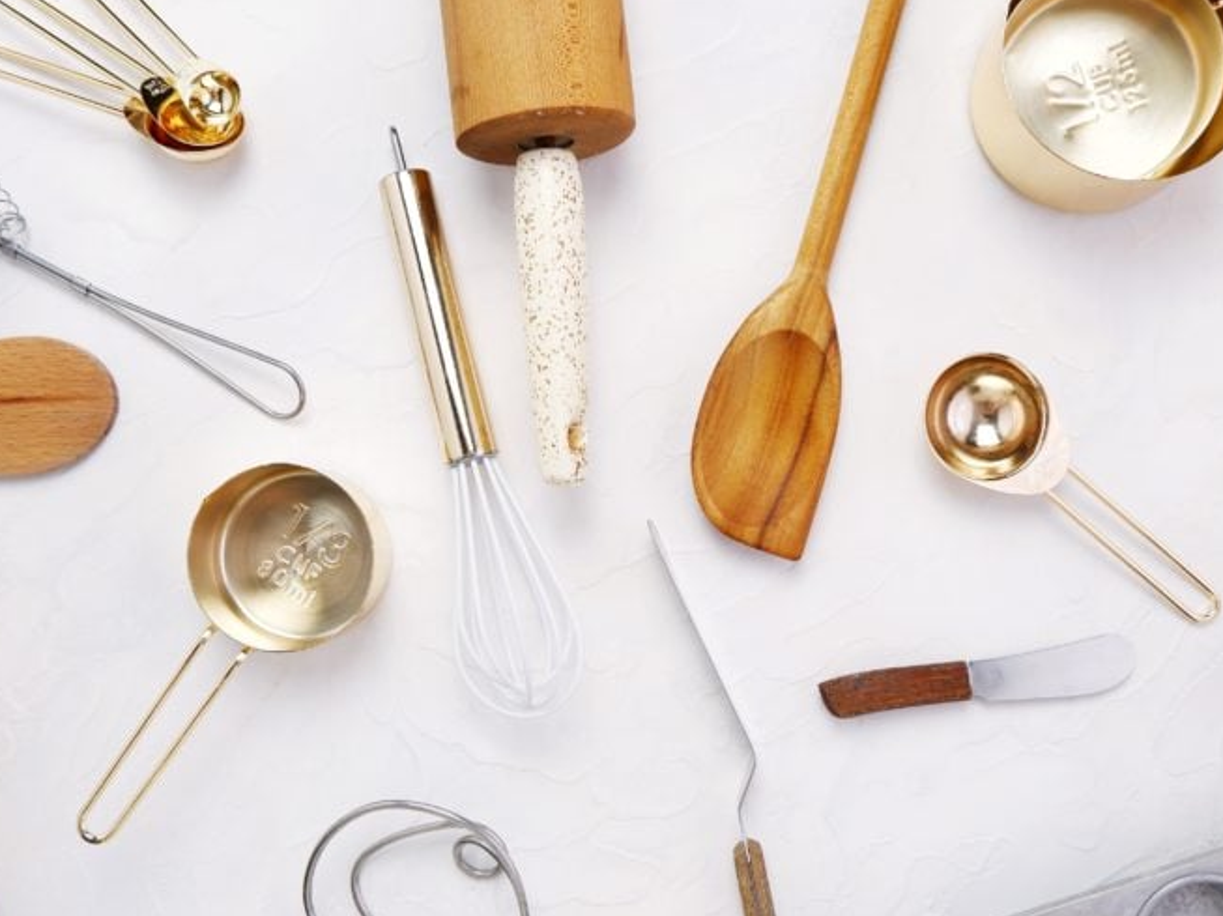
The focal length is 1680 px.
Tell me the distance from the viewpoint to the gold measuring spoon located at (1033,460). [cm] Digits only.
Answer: 61.8
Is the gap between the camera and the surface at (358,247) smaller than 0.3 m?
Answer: No.
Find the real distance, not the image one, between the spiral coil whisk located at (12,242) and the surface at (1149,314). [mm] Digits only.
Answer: 434
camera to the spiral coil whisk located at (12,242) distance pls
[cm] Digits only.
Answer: 63.9
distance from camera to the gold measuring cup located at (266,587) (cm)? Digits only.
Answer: 62.5
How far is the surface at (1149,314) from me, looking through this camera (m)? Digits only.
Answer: 0.643
